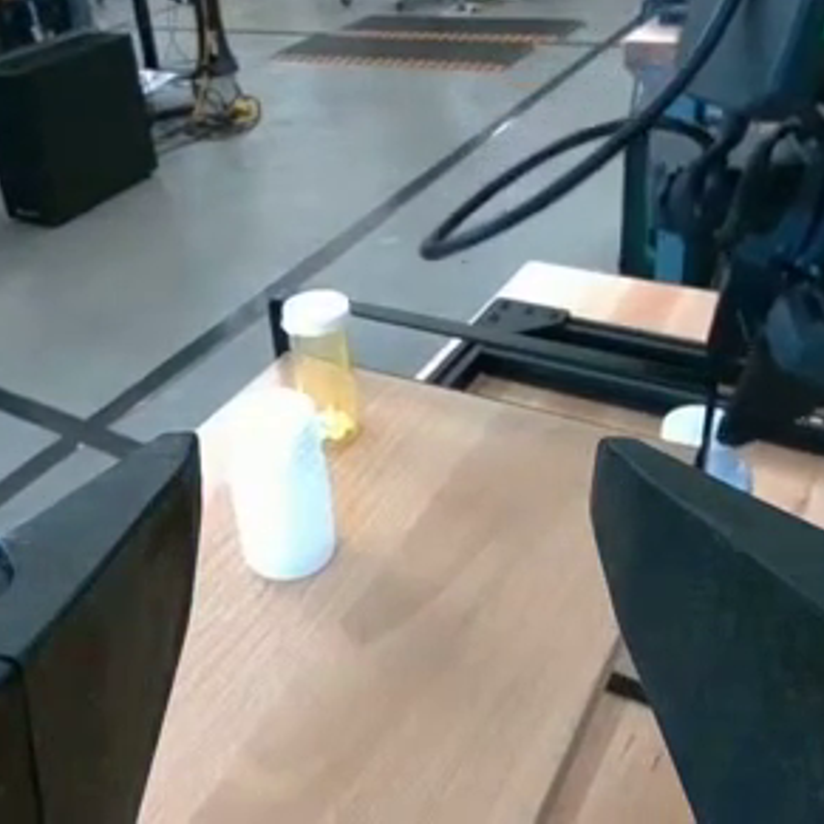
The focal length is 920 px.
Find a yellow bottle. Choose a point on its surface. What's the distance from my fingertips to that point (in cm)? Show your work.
Where the fingertips would meet: at (416, 482), depth ≈ 11.0 cm
Yellow bottle: at (315, 312), depth ≈ 36.1 cm
Forward = object depth − fingertip depth = 36.1 − 11.0 = 25.1 cm
Right of the fingertips ≈ -1.6 cm
Down from the fingertips ≈ -2.3 cm
Straight-line distance = √(forward² + right² + down²) = √(25.1² + (-1.6)² + (-2.3)²) = 25.3 cm
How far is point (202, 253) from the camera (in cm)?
290.3
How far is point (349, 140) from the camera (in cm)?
368.2
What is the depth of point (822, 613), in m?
0.066
